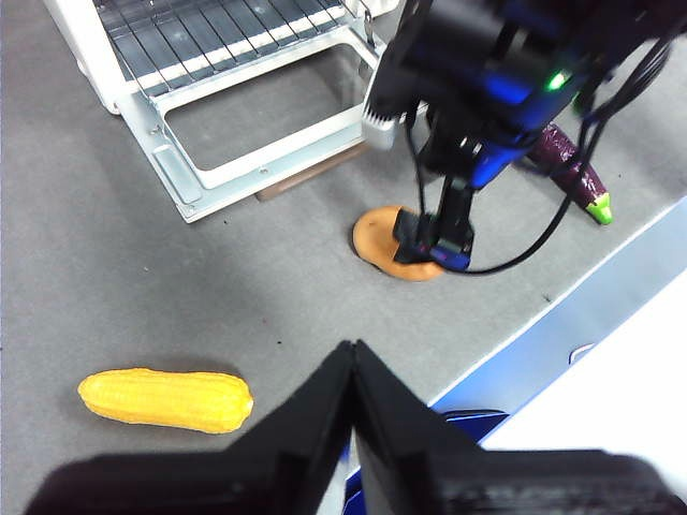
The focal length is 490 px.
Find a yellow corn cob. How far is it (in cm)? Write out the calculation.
Location: (166, 400)
Opposite edges: (78, 394), (254, 405)
Apparent size = √((254 − 78)² + (405 − 394)²) = 176 px
Physical size ≈ 13.6 cm
Depth = focal length × physical size ÷ apparent size = 490 × 13.6 ÷ 176 = 37.9 cm
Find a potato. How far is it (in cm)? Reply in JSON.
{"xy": [385, 239], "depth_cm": 46.6}
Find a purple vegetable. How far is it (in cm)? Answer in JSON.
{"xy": [569, 173], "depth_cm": 53.6}
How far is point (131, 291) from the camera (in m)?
0.451
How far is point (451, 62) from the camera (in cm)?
26.7
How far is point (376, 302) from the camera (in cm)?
47.2
